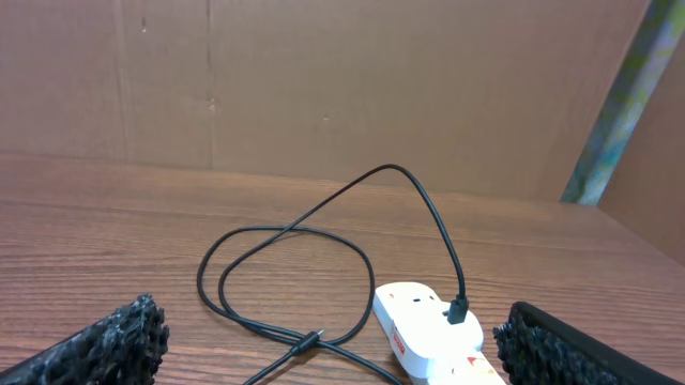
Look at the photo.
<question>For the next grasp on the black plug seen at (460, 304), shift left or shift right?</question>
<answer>right</answer>
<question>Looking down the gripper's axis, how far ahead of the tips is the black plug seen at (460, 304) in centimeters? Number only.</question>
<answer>13.5</answer>
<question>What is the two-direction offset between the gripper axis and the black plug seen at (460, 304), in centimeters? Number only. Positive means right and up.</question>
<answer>[9.2, -11.9]</answer>
